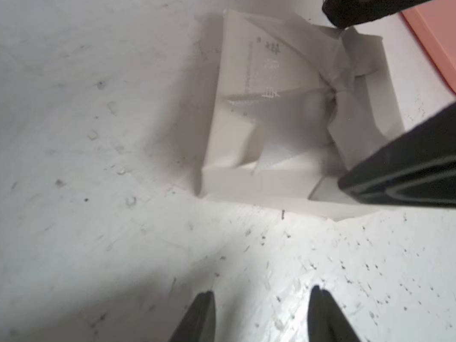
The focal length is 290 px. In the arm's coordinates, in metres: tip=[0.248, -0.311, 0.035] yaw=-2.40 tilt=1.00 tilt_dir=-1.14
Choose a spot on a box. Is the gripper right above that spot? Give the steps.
Box: at (250, 53)
Going straight down, the gripper lands at: (235, 301)
Gap right in the image ≈ -0.014 m, ignoring height (the point only appears right of the landing spot because of the viewpoint)
Gap up in the image ≈ 0.078 m
Image right, in the arm's axes = (cos(yaw), sin(yaw)) = (cos(-2.40), sin(-2.40)) = (-0.737, -0.675)
Image up, in the arm's axes = (-sin(yaw), cos(yaw)) = (0.675, -0.737)
Move = gap right × image right + gap up × image up = -0.014 × (-0.737, -0.675) + 0.078 × (0.675, -0.737) = (0.063, -0.048) m
New position = tip + move = (0.248, -0.311) + (0.063, -0.048) = (0.311, -0.359) m
Distance to move = √(0.063² + (-0.048)²) = 0.079 m
Lined up (within 0.02 m)? 0.079 ≥ 0.02, so no
